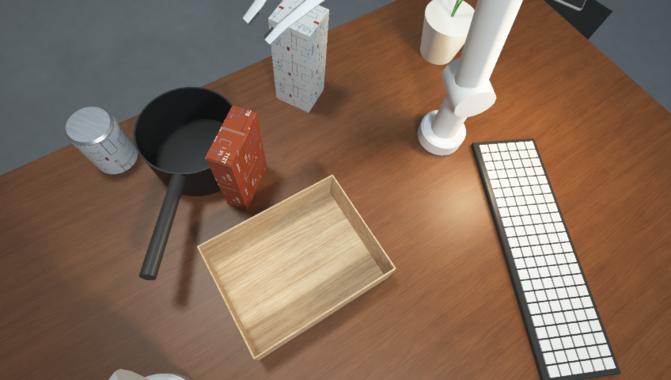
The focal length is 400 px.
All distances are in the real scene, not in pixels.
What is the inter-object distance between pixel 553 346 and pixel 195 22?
2105 millimetres

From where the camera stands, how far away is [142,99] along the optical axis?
6.043ft

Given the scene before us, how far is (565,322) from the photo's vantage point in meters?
0.651

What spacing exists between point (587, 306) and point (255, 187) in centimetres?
60.1

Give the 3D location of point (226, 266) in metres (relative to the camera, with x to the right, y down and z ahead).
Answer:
(-0.181, 0.127, 0.659)

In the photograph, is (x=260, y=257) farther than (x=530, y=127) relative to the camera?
No

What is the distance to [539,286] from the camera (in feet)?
2.197

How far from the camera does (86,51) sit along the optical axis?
192.8cm

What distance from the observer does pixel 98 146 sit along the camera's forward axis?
629 mm

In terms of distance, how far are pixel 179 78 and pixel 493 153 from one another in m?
1.619

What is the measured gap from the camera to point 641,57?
7.159 feet

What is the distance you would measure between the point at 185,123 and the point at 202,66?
4.350 feet

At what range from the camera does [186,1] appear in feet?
6.910

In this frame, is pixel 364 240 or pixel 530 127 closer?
pixel 364 240

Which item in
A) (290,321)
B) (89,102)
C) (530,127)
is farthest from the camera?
(89,102)

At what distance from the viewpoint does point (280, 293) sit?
2.126 ft

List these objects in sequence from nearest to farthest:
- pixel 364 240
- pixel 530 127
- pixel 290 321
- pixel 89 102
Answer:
pixel 290 321, pixel 364 240, pixel 530 127, pixel 89 102

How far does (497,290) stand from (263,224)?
1.367 ft

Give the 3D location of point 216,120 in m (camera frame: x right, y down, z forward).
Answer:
(-0.232, -0.135, 0.770)

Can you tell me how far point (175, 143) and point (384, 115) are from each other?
411mm

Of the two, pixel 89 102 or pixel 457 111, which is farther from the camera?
pixel 89 102

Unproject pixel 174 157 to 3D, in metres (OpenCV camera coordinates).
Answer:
(-0.298, -0.061, 0.732)

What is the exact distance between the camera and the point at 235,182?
598 millimetres
